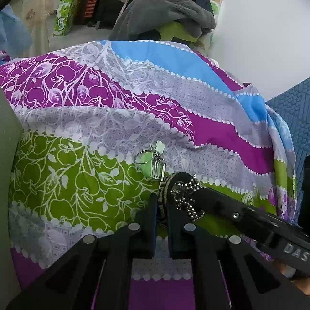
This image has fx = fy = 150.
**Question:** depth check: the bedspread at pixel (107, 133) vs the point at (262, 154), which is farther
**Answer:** The point at (262, 154).

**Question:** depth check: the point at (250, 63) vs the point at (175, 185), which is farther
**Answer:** The point at (250, 63).

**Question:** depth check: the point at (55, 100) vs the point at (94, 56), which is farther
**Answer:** The point at (94, 56).

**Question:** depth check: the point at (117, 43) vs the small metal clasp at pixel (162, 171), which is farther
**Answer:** The point at (117, 43).

